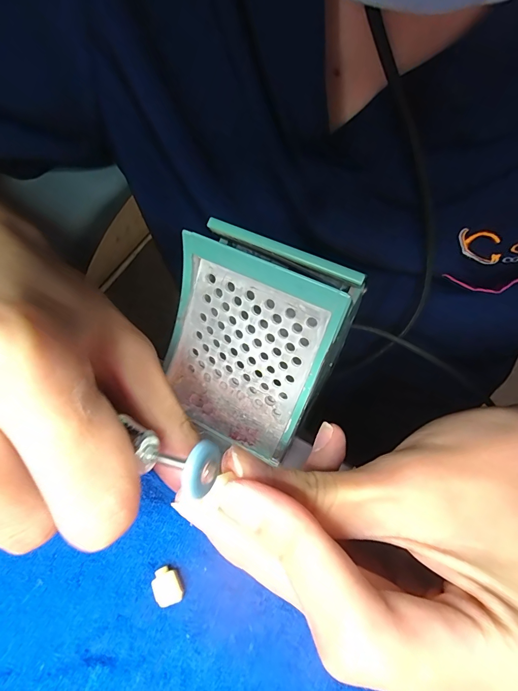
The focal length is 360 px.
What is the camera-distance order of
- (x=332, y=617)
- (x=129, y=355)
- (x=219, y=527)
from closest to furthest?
1. (x=332, y=617)
2. (x=219, y=527)
3. (x=129, y=355)

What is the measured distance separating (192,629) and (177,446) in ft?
0.296

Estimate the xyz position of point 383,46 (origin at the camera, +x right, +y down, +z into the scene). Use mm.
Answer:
(57, -137, 166)

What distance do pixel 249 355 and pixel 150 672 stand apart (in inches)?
5.13

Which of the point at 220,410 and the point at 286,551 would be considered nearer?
the point at 286,551

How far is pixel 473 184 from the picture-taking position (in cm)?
20.7

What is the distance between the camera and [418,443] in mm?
122

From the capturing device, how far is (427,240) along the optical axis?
0.242 meters

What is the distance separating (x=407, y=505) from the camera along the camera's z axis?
107 mm

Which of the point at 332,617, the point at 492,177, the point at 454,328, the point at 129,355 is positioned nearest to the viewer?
the point at 332,617

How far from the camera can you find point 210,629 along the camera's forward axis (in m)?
0.146

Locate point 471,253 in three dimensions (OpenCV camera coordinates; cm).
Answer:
(14.0, -6.1, 24.0)

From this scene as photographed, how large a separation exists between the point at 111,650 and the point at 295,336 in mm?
145

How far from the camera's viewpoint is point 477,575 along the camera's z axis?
0.094 metres

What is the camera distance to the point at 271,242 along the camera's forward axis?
163mm

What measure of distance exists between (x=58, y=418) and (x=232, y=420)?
103mm

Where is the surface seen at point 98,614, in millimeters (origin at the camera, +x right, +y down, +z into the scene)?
(-66, 110, 149)

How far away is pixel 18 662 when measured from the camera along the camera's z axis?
0.143m

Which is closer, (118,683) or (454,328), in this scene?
(118,683)

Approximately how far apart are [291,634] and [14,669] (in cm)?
10.8

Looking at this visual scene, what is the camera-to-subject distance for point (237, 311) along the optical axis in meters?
0.164

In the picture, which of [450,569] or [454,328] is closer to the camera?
[450,569]
